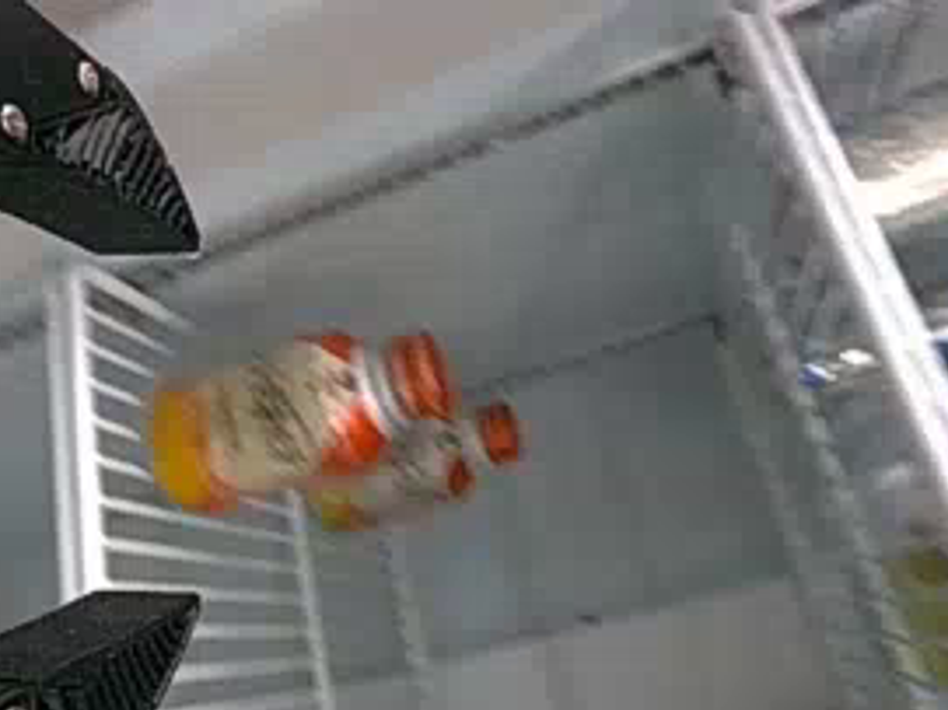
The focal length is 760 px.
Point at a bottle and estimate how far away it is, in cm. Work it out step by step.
Pixel: (285, 421)
Edges: (156, 455), (445, 372)
Apparent size = √((445 - 156)² + (455 - 372)²) = 301 px
Physical size ≈ 12.7 cm
Distance = focal length · physical size / apparent size = 760 · 12.7 / 301 = 32.1 cm
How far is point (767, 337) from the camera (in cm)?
38.6
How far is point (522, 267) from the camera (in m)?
0.427
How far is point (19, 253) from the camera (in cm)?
32.5
